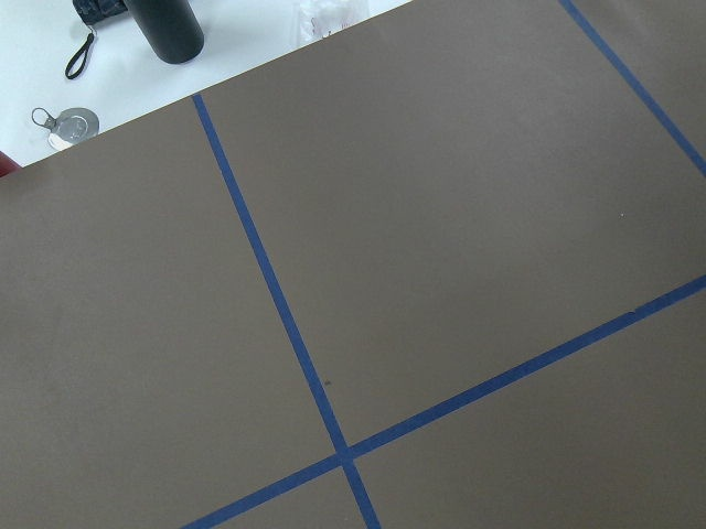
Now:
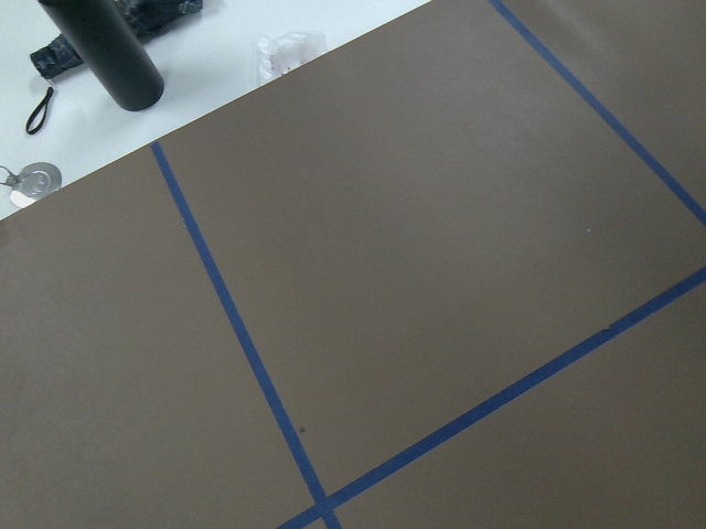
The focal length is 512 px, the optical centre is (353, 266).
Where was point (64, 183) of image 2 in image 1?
[102, 129]
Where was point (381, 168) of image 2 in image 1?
[420, 136]
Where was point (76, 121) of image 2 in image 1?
[115, 69]
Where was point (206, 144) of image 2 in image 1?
[248, 100]
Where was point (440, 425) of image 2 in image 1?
[461, 389]
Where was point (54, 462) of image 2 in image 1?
[87, 394]
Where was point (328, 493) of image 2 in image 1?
[349, 444]
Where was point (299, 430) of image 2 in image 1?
[324, 382]
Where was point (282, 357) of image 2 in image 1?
[312, 313]
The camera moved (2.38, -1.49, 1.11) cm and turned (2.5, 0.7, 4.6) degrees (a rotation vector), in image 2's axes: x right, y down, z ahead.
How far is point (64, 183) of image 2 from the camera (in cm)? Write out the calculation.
In image 1: (102, 129)
Lens distortion: small
With the camera's turn undone = (102, 129) rotated by (-2.5, -0.7, -4.6) degrees = (87, 173)
Disparity in x = 87 − 64 = 23 px
Pixels from centre = 87 − 353 = -266 px
Depth = (focal length × move right − pixels from centre × move ahead) / disparity = (512 × 2.38 − (-266) × 1.11) / 23 = (1218.56 − (-295.26)) / 23 = 1513.82 / 23 = 65.8 cm
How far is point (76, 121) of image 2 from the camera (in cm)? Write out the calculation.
In image 1: (115, 69)
Lens distortion: small
With the camera's turn undone = (115, 69) rotated by (-2.5, -0.7, -4.6) degrees = (97, 113)
Disparity in x = 97 − 76 = 21 px
Pixels from centre = 97 − 353 = -256 px
Depth = (focal length × move right − pixels from centre × move ahead) / disparity = (512 × 2.38 − (-256) × 1.11) / 21 = (1218.56 − (-284.16)) / 21 = 1502.72 / 21 = 71.6 cm
